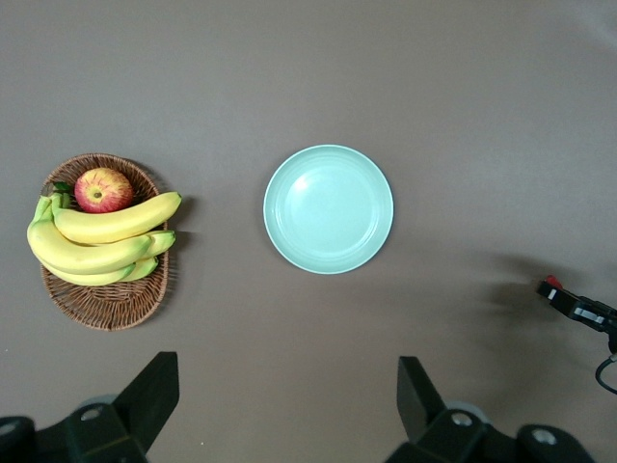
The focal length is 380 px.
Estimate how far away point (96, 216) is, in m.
0.526
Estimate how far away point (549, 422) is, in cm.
63.4
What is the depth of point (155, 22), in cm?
56.6
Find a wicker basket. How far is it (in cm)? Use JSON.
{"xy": [119, 306], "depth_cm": 61.6}
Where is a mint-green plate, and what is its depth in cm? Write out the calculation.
Location: (329, 206)
Edges: (263, 209), (392, 209)
Size in pixels = 392 − 263 = 129 px
Actual size ≈ 19.8 cm
Distance from the camera = focal length × actual size ÷ size in pixels = 380 × 19.8 ÷ 129 = 58.3 cm
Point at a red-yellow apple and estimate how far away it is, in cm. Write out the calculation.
Location: (103, 190)
Edges: (103, 168), (103, 212)
Size in pixels = 212 − 168 = 44 px
Actual size ≈ 6.4 cm
Distance from the camera = focal length × actual size ÷ size in pixels = 380 × 6.4 ÷ 44 = 55.3 cm
